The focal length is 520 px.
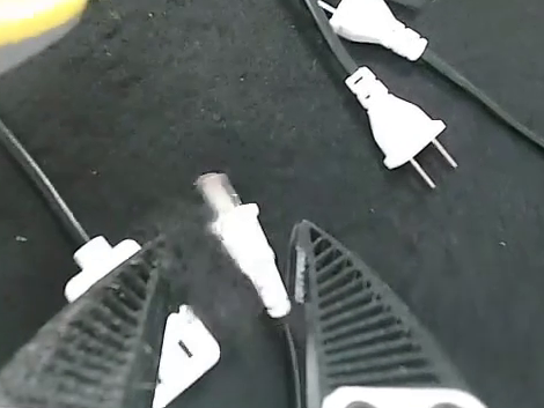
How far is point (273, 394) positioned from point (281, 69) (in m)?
0.119

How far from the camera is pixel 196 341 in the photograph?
16.9cm

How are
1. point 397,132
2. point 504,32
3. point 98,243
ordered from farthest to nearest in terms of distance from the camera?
point 504,32 → point 397,132 → point 98,243

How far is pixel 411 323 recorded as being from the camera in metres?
0.103

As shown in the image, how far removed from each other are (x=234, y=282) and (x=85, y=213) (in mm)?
58

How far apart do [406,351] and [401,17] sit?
0.527 ft

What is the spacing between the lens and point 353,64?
201 mm

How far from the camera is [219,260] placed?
0.189 m

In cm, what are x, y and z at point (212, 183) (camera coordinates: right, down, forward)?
(-2.2, -0.8, 19.0)

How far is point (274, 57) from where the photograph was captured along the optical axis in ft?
0.667

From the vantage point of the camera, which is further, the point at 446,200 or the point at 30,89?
the point at 446,200

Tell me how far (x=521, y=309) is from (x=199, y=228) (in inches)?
4.99

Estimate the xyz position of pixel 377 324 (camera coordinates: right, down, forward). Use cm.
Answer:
(2.0, 2.3, 10.2)

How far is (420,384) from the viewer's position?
0.293 feet

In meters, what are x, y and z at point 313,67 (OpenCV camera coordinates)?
(0.016, -0.054, 0.206)

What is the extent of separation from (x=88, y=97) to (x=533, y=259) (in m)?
0.181

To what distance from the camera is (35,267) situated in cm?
17.5

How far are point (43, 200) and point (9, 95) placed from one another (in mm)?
40

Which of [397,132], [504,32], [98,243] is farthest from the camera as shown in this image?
[504,32]

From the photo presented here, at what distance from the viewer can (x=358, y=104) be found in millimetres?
208

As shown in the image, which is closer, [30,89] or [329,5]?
[30,89]

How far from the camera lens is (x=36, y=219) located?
17.7 centimetres

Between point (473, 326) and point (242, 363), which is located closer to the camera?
point (242, 363)
